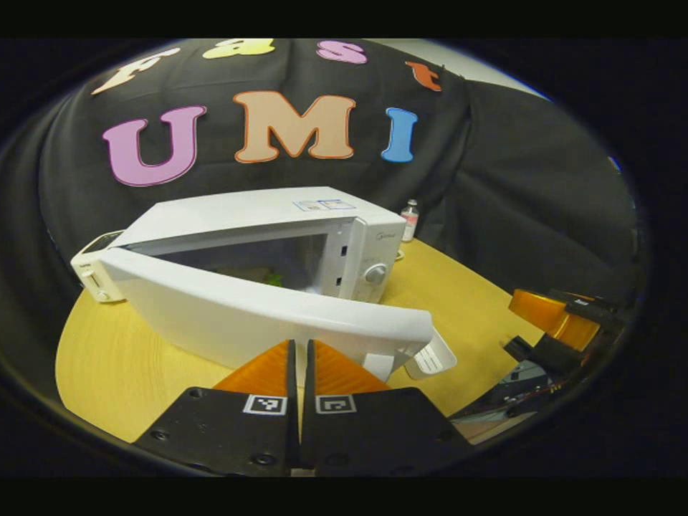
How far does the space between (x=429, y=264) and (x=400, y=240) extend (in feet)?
1.259

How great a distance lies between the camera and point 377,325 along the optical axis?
14.3cm

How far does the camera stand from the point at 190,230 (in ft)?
0.711

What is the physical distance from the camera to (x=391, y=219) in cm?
31.8

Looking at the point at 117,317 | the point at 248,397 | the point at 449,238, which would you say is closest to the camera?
the point at 248,397

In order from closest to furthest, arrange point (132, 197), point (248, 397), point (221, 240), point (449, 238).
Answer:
1. point (248, 397)
2. point (221, 240)
3. point (132, 197)
4. point (449, 238)

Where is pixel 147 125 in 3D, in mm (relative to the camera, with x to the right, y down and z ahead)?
(-481, -407, 323)

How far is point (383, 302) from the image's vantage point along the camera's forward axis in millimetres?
505

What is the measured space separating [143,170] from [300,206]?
487mm

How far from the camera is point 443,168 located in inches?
29.09

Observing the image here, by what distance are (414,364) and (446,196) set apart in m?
0.729

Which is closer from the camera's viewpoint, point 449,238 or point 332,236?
point 332,236

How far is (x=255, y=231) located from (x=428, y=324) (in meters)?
0.212

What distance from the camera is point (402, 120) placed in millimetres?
618

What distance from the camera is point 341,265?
369 mm

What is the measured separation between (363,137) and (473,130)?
465mm

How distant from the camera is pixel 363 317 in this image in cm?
14.7

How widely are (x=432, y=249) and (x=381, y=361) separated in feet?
2.326

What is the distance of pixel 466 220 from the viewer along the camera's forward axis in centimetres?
88.2

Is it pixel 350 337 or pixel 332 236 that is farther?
pixel 332 236

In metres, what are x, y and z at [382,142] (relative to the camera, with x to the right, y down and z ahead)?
(0.143, -0.428, 0.661)

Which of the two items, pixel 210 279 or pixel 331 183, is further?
pixel 331 183

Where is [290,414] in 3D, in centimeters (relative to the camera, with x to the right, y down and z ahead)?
(-1.6, 6.3, 6.2)
